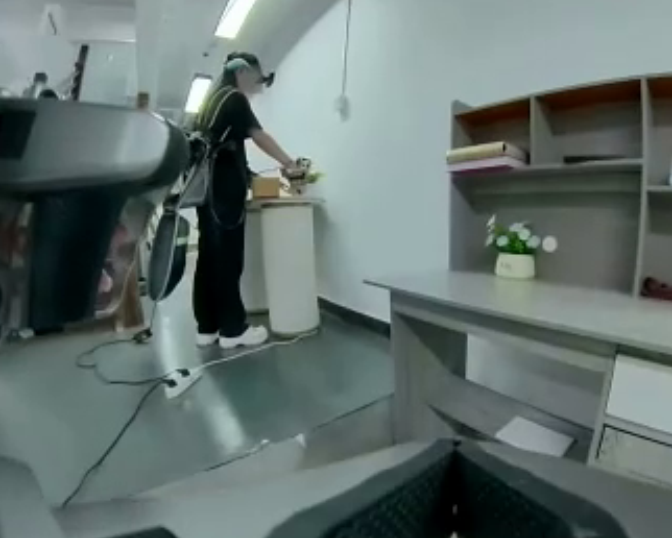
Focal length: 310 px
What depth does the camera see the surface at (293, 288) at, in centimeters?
about 186.6 cm
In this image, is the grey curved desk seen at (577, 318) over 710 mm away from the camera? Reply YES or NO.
NO
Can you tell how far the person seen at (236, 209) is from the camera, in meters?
about 1.751 m
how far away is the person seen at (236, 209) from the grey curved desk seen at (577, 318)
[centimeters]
about 165.8 cm
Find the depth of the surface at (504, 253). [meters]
about 0.897 m
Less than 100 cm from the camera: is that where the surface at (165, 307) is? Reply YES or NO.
NO
